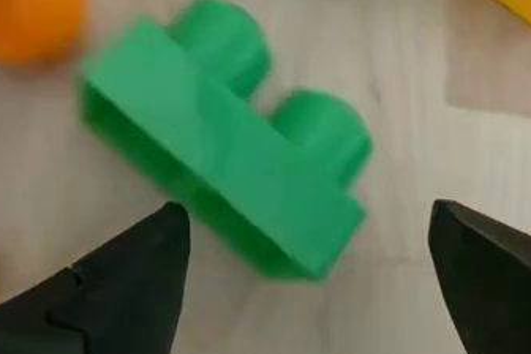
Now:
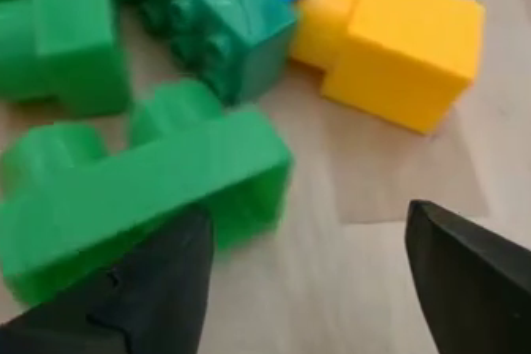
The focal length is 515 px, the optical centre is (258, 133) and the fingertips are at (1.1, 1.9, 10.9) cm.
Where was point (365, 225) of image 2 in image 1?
[467, 110]
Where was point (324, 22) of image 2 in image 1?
out of view
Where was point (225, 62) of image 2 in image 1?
out of view
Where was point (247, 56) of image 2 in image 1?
out of view
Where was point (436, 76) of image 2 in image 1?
out of view
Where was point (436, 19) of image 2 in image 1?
out of view
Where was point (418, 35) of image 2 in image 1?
out of view
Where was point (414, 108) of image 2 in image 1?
out of view
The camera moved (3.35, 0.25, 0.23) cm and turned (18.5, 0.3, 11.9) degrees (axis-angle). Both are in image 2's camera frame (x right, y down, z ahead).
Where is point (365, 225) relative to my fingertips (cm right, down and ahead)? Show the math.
Match in image 1: (467, 110)
Lens distortion: small
Corrected for the turn = (467, 110) rotated by (-18.5, -0.3, -11.9) degrees = (477, 234)
Shift in x = 477 − 365 = 112 px
Pixels from centre = 477 − 258 = 219 px
Depth = (focal length × move right − pixels from centre × move ahead) / shift = (515 × 3.35 − 219 × 0.23) / 112 = (1725.25 − 50.37) / 112 = 1674.88 / 112 = 15.0 cm
Right of the camera = (x − centre x) × depth / focal length = (365 − 258) × 15.0 / 515 = 3.1 cm
Down from the camera = (y − centre y) × depth / focal length = (225 − 133) × 15.0 / 515 = 2.7 cm
Offset = (right, down, depth) − fingertips = (3.1, 2.7, 15.0) − (1.1, 1.9, 10.9) = (2.0, 0.8, 4.1) cm
Between the fingers? no
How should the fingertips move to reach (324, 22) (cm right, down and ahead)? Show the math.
Match in image 1: out of view, so can't triangulate
Depth ≈ 15.0 cm
Right of the camera = (x − centre x) × depth / focal length = (324 − 258) × 15.0 / 515 = 1.9 cm
Down from the camera = (y − centre y) × depth / focal length = (22 − 133) × 15.0 / 515 = -3.2 cm
Offset = (right, down, depth) − fingertips = (1.9, -3.2, 15.0) − (1.1, 1.9, 10.9) = (0.8, -5.1, 4.1) cm
Between the fingers? no
